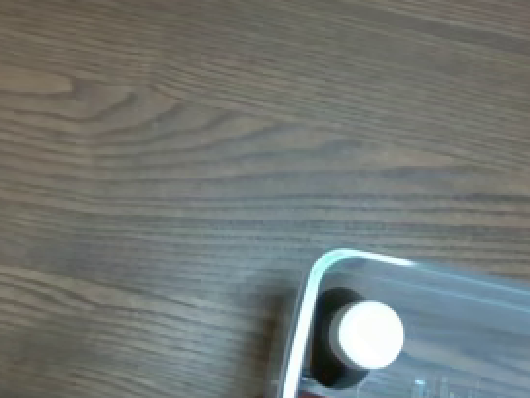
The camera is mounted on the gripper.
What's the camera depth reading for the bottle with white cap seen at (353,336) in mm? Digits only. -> 274
